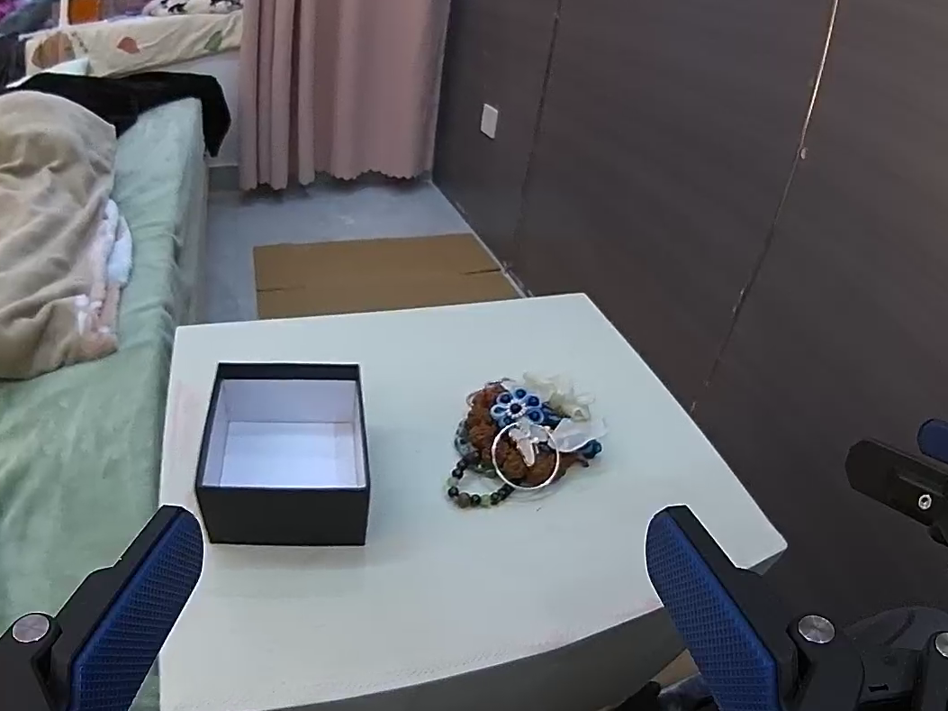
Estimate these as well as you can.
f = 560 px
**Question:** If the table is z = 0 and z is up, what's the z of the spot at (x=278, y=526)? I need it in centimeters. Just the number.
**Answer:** 2.2

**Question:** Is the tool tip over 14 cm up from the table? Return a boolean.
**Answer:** true

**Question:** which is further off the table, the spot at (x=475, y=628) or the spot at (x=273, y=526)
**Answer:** spot at (x=273, y=526)

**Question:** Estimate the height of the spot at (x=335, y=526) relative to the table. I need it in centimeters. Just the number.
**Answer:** 2.2

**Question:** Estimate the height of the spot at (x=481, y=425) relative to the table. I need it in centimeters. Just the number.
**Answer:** 1.8

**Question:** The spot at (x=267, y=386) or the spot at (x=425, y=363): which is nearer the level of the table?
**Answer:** spot at (x=425, y=363)

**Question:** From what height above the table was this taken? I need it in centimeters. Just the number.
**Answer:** 30.9

